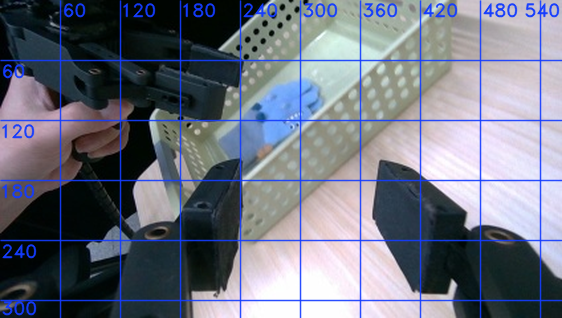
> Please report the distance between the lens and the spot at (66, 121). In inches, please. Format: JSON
{"answer_in": 6.8}
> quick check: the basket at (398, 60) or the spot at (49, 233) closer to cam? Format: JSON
{"answer": "basket at (398, 60)"}
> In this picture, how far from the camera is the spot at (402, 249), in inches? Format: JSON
{"answer_in": 3.2}
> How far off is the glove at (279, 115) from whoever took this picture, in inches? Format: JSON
{"answer_in": 13.1}
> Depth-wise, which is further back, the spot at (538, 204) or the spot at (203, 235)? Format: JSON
{"answer": "spot at (538, 204)"}
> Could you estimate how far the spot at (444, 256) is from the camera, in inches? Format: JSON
{"answer_in": 2.8}
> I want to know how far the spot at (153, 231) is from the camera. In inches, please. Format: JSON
{"answer_in": 2.7}
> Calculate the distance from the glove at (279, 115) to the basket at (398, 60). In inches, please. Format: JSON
{"answer_in": 5.7}
